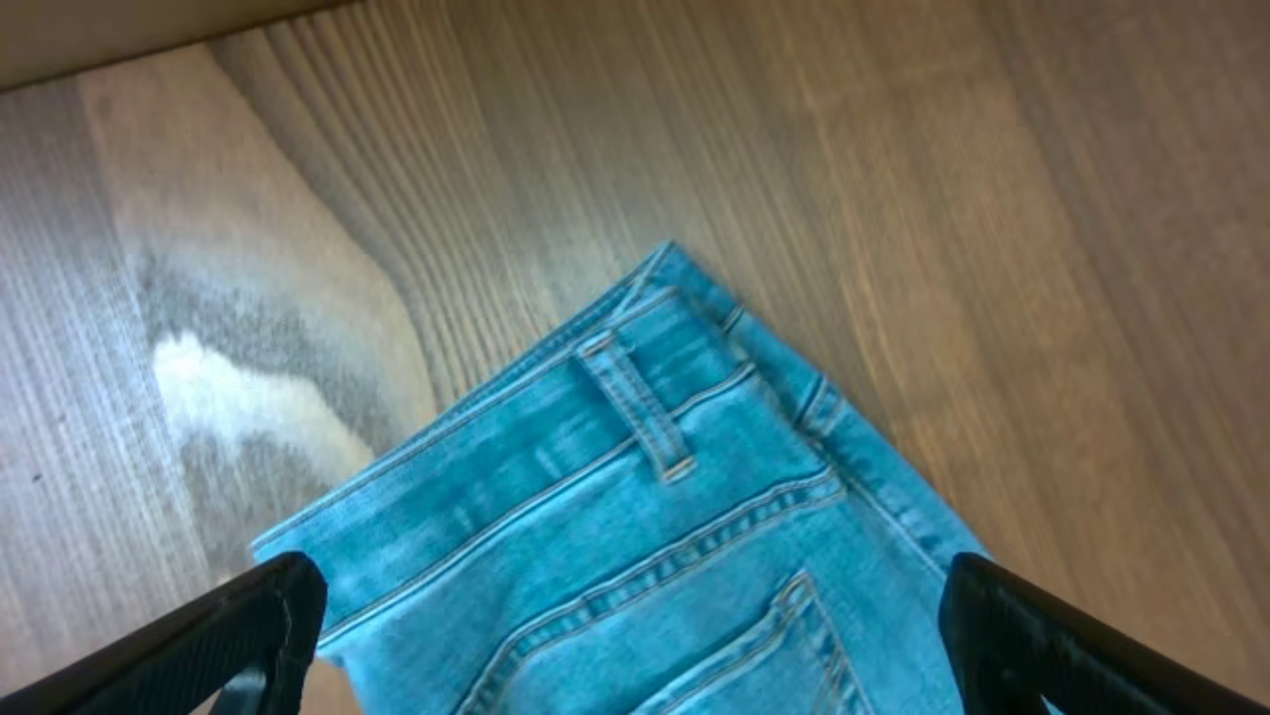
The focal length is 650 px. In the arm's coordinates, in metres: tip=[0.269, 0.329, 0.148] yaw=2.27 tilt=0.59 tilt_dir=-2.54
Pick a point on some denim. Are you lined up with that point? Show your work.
Denim: pixel (649, 539)
Where the gripper would land: (606, 496)
Error right in the image ≈ 0.017 m
Error up in the image ≈ -0.017 m
Image right, in the arm's axes = (cos(yaw), sin(yaw)) = (cos(2.27), sin(2.27)) = (-0.644, 0.765)
Image up, in the arm's axes = (-sin(yaw), cos(yaw)) = (-0.765, -0.644)
Move = error right × image right + error up × image up = 0.017 × (-0.644, 0.765) + (-0.017) × (-0.765, -0.644) = (0.002, 0.024) m
Goal = tip + move = (0.269, 0.329) + (0.002, 0.024) = (0.271, 0.353) m
Distance to move = √(0.002² + 0.024²) = 0.024 m
Lined up (within 0.02 m)? 0.024 ≥ 0.02, so no
